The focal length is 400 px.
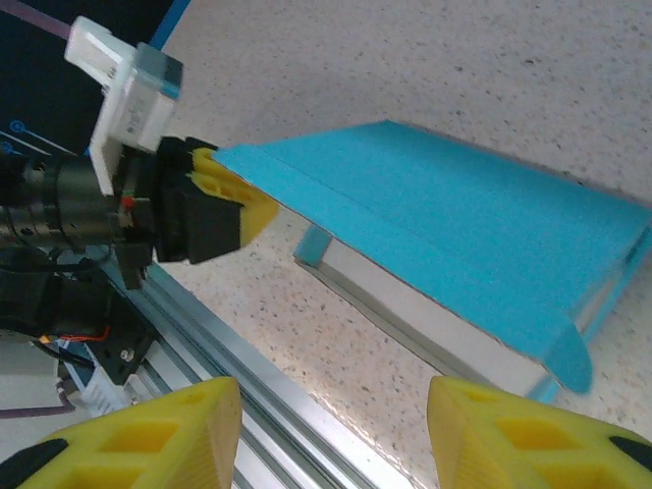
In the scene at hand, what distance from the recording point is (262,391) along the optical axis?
1.092ft

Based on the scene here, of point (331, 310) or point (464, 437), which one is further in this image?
point (331, 310)

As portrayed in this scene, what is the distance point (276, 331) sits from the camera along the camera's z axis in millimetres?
345

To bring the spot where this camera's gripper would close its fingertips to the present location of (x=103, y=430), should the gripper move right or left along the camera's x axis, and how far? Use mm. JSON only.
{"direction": "left", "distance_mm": 39}

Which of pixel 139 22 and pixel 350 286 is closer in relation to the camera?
pixel 350 286

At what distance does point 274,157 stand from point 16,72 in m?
0.584

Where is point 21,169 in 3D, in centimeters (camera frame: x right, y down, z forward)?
(-17.6, -4.5, 22.7)

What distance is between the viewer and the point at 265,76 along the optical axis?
466 millimetres

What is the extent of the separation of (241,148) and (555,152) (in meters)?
0.212

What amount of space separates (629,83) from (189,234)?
305 millimetres

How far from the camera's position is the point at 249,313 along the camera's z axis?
366 millimetres

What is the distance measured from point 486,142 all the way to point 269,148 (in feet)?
0.546

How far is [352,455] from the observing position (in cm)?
27.8

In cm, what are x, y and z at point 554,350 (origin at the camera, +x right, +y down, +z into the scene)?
(7.1, 3.2, 12.4)

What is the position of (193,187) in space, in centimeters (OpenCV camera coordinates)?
(-8.0, -3.6, 23.8)

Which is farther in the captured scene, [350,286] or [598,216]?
[350,286]

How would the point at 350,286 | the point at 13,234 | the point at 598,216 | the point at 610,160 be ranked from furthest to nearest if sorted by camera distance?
the point at 350,286 → the point at 610,160 → the point at 13,234 → the point at 598,216

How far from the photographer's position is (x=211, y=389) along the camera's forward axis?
82 millimetres

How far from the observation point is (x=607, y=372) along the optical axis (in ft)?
0.727

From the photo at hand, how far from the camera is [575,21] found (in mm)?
296

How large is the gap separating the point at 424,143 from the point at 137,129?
0.640ft

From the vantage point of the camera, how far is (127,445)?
7.0 centimetres

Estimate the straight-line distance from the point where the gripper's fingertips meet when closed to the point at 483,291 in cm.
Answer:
7.5

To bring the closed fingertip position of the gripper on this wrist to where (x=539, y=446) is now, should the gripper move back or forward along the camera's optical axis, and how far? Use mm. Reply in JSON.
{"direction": "back", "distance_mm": 22}

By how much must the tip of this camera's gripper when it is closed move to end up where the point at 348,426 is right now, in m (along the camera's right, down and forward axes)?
(0.014, 0.094, 0.194)

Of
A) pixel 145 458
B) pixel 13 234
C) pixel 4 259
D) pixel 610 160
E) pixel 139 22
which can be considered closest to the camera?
pixel 145 458

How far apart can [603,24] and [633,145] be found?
0.332 feet
